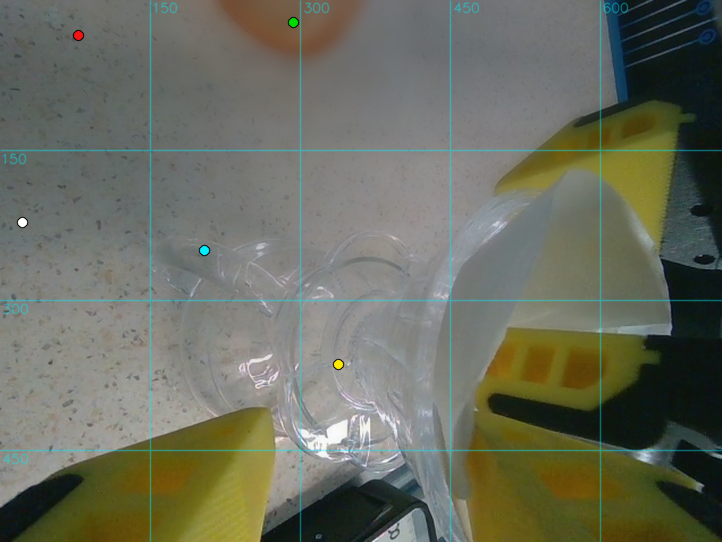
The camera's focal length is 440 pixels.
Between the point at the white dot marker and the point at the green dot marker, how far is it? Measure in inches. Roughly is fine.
about 8 inches
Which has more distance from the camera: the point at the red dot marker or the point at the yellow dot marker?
the point at the yellow dot marker
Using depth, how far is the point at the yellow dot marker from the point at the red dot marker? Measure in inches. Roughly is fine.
about 9 inches
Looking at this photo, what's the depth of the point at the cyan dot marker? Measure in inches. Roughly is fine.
about 9 inches
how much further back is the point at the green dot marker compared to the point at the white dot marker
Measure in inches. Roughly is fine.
about 4 inches
